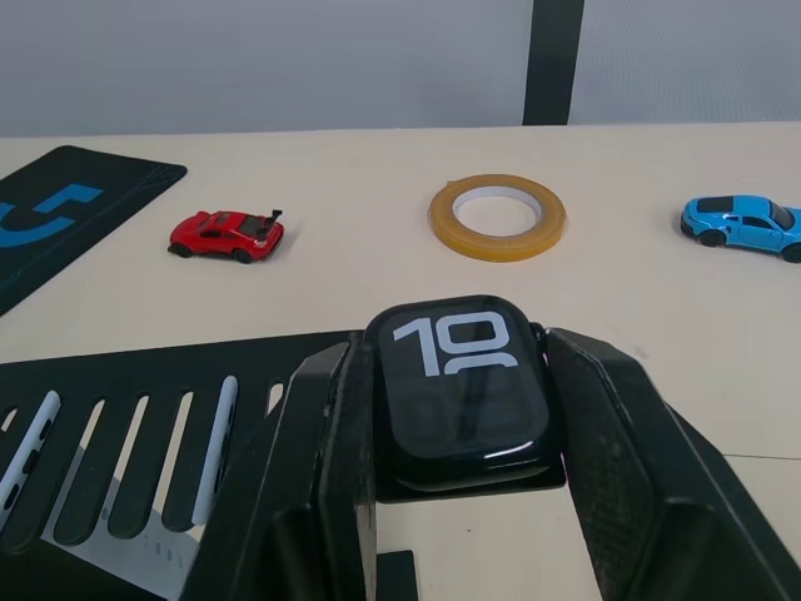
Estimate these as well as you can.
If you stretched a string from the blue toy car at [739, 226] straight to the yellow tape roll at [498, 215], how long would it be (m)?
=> approximately 0.186 m
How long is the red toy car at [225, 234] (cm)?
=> approximately 9.9 cm
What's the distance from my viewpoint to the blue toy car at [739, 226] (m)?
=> approximately 0.377 m
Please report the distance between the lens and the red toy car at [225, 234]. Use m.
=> approximately 0.418 m
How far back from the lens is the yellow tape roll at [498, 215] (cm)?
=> approximately 44.2 cm
